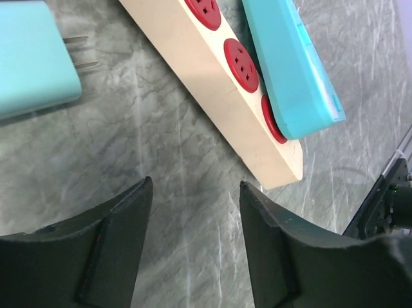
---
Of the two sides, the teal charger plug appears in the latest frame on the left.
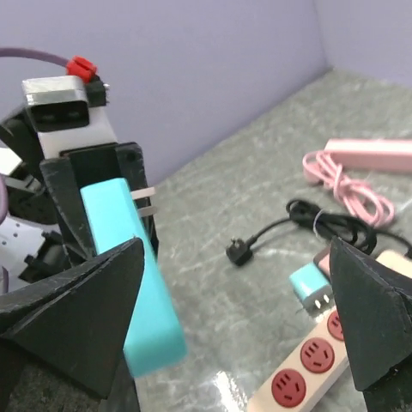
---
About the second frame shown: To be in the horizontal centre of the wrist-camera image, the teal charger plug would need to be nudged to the left.
